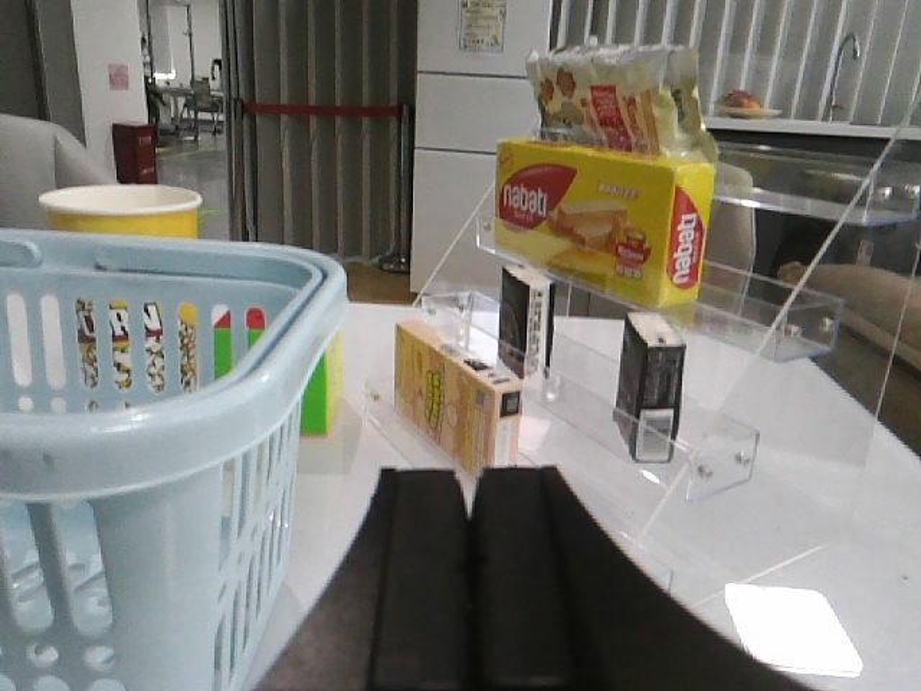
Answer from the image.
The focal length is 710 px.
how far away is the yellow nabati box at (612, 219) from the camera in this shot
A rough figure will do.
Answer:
49cm
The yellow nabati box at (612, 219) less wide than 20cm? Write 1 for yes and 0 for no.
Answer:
1
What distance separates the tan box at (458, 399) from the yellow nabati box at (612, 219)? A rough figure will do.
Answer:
17cm
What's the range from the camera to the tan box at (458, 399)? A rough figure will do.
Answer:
52cm
